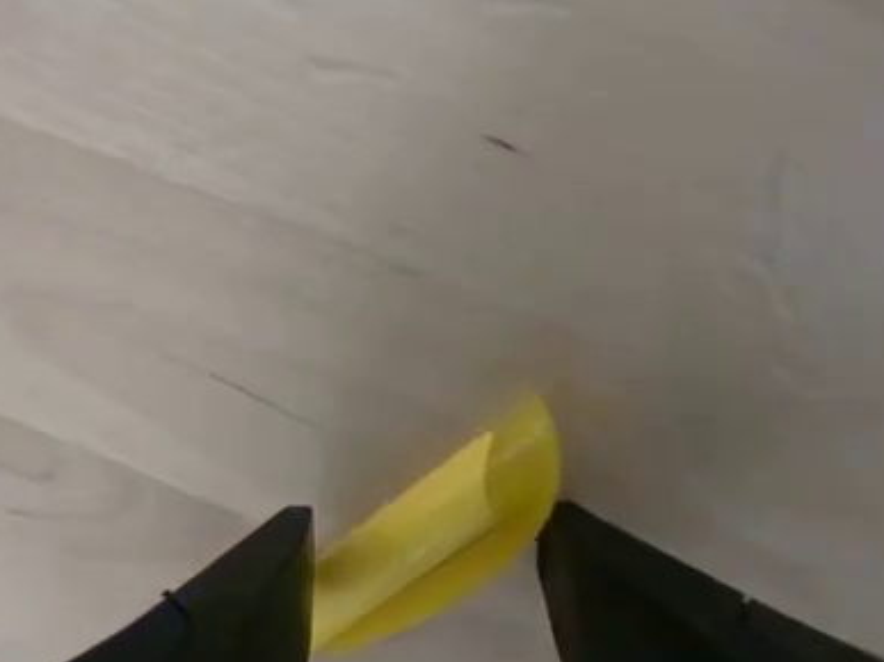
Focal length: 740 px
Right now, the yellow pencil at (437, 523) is 1.1 centimeters from the gripper tips.
